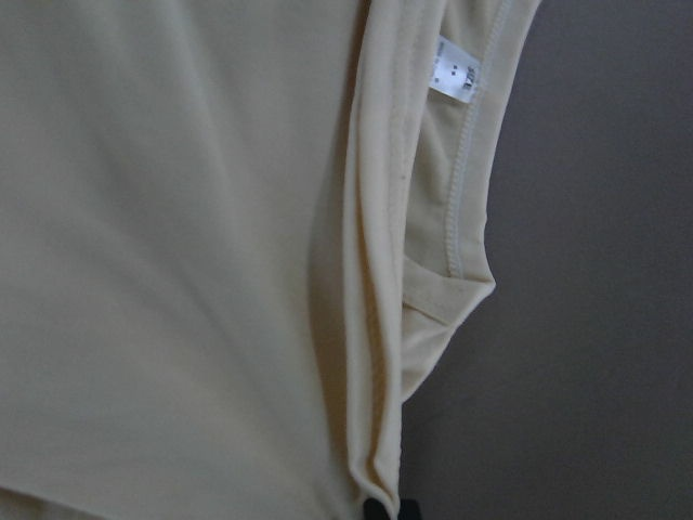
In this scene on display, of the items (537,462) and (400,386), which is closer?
(400,386)

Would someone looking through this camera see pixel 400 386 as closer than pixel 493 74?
Yes

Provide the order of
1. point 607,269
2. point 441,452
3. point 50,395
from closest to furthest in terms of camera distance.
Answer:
point 50,395 → point 441,452 → point 607,269

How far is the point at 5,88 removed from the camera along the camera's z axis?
0.160m

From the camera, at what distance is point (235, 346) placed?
0.570 ft

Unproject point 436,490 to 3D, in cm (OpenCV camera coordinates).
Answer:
(3.3, 8.6, 18.6)

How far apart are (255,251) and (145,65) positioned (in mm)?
71

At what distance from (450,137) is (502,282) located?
61 mm

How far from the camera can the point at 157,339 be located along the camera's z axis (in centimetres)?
17.1

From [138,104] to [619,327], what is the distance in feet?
0.674

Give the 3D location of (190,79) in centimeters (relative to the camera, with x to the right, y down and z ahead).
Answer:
(-5.4, -6.1, 17.0)

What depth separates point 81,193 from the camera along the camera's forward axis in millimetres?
167

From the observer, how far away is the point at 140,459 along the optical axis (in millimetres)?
162

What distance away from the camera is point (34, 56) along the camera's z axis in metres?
0.161

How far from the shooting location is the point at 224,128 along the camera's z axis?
0.176 metres

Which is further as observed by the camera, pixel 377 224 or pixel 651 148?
pixel 651 148

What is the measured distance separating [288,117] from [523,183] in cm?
9.8

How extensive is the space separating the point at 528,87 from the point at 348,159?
8.9 centimetres

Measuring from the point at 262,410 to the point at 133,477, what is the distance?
1.77 inches

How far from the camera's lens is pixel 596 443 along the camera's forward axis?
203mm

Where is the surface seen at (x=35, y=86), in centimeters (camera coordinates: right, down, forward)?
(-10.1, -5.6, 16.2)

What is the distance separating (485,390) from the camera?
19.4 centimetres

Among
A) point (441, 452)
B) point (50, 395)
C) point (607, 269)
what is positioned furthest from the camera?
point (607, 269)
